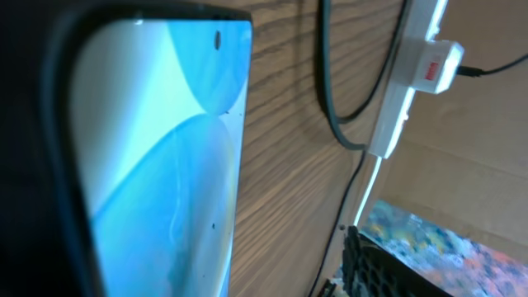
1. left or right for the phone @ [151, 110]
left
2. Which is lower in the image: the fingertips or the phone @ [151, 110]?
the fingertips
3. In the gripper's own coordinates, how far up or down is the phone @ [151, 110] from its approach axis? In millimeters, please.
up: 54 millimeters
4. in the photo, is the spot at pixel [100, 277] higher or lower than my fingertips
lower
